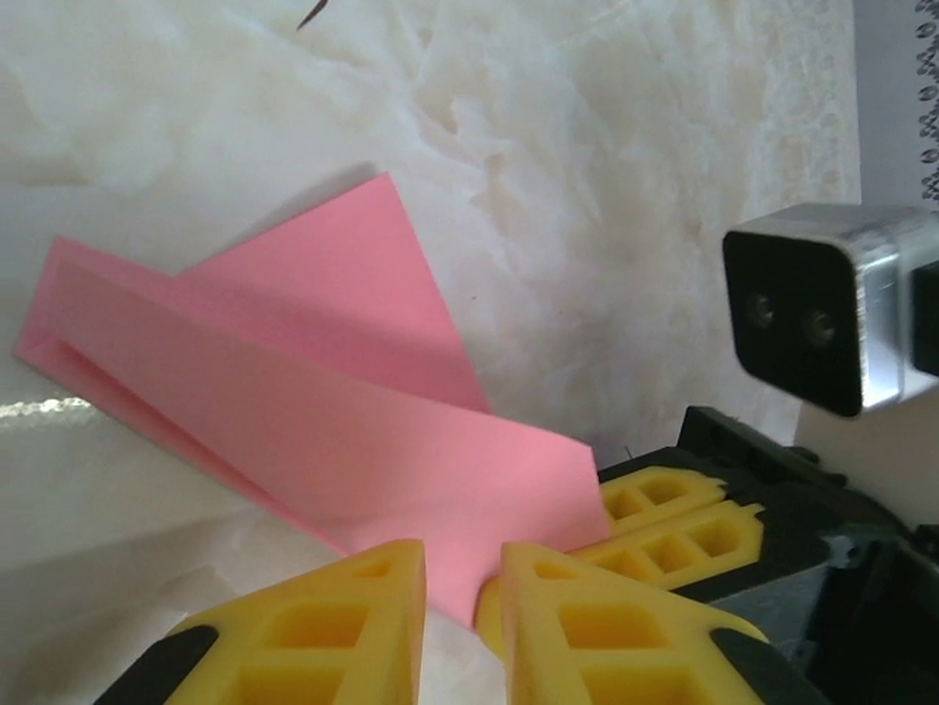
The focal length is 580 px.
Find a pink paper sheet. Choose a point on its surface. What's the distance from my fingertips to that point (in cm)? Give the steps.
Where the fingertips would meet: at (465, 568), depth: about 9.4 cm
Pink paper sheet: at (327, 444), depth: about 10.5 cm
Forward = object depth - fingertip depth = 10.5 - 9.4 = 1.1 cm
Right of the fingertips: about -2.5 cm
Down from the fingertips: about -1.9 cm
Total distance = sqrt(forward^2 + right^2 + down^2) = sqrt(1.1^2 + (-2.5)^2 + (-1.9)^2) = 3.3 cm
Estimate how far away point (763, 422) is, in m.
0.308
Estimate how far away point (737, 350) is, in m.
0.150
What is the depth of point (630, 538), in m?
0.121
